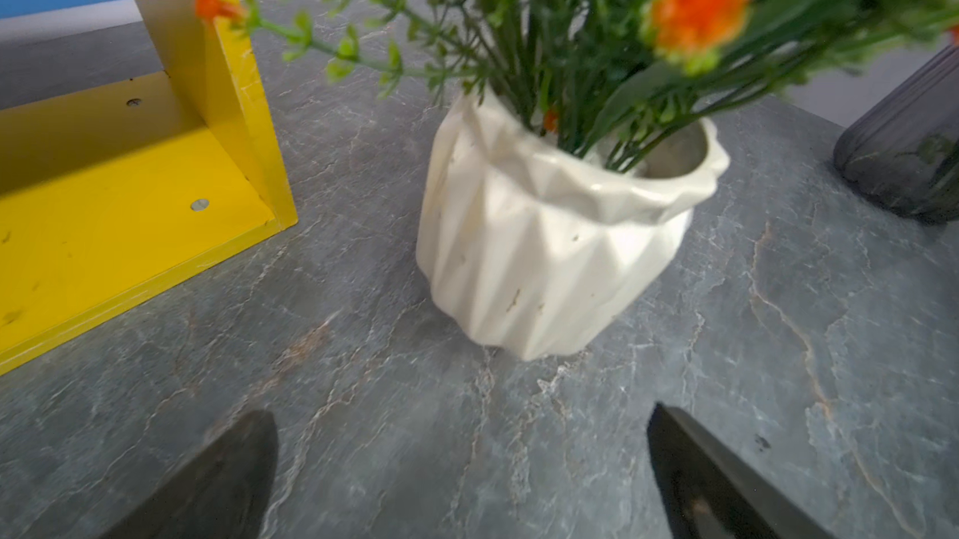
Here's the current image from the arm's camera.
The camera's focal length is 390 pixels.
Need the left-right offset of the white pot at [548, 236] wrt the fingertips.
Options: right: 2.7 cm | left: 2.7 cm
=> right: 2.7 cm
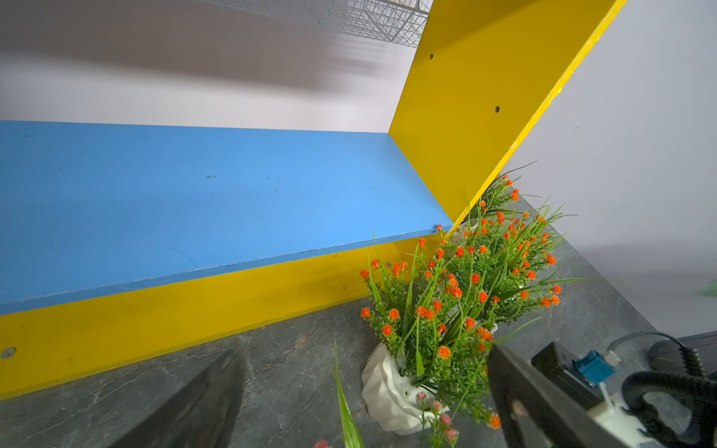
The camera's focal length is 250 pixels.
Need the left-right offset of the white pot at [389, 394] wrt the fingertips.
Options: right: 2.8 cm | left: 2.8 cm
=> right: 2.8 cm
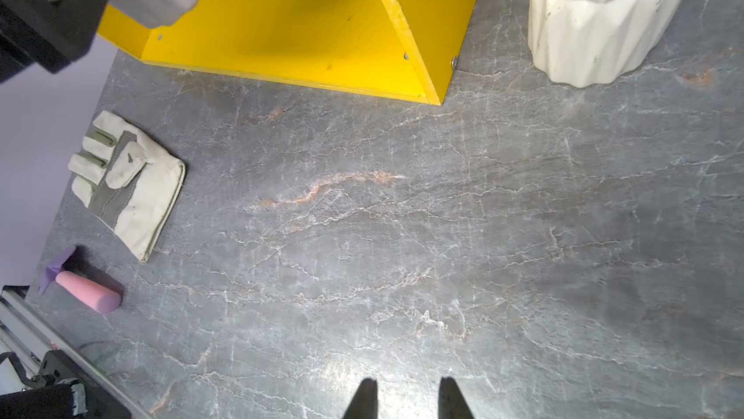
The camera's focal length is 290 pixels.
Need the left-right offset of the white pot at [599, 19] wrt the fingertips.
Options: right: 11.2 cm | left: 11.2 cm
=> right: 11.2 cm
